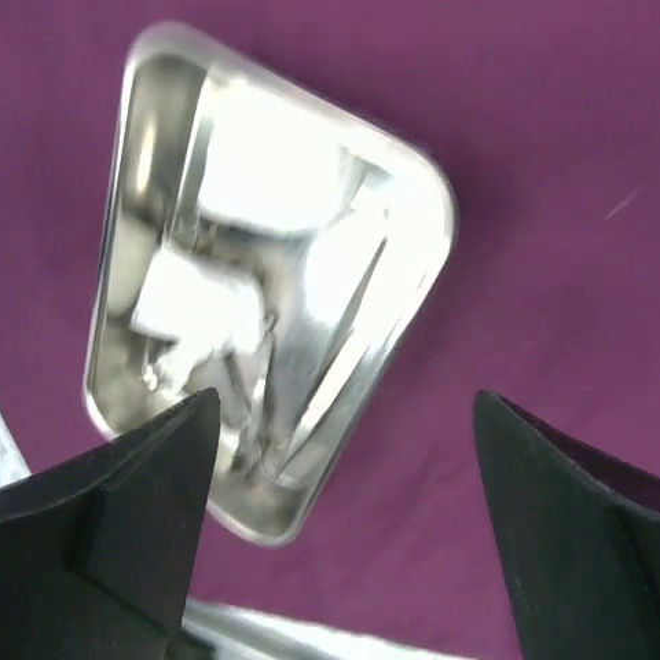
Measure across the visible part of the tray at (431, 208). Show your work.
Actual size ≈ 17.4 cm
Edge pixels: (104, 222), (383, 372)
Size in pixels = sqrt((383 - 104)^2 + (372 - 222)^2) = 317 px
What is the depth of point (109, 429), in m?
0.350
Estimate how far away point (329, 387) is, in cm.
30.0
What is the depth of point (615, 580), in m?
0.071
